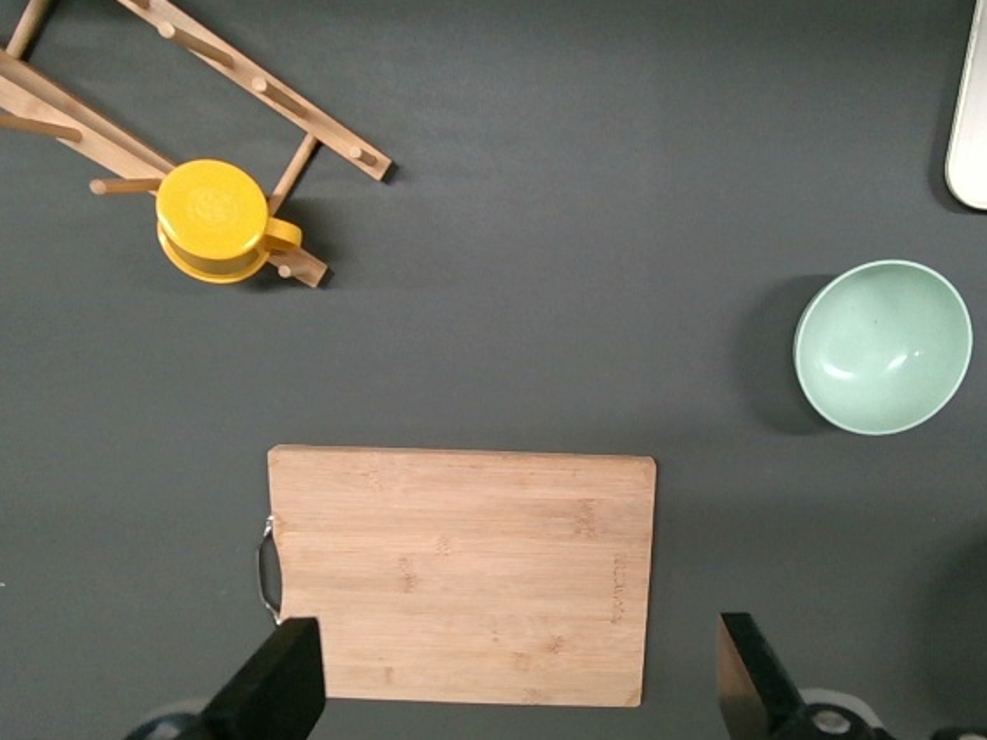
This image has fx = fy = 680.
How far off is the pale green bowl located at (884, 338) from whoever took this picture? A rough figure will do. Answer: about 55 centimeters
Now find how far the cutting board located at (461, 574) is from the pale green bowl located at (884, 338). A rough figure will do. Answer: about 41 centimeters
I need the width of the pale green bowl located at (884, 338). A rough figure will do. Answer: about 14 centimeters
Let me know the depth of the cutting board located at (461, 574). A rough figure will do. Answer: about 60 centimeters
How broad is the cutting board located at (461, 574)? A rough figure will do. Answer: about 32 centimeters
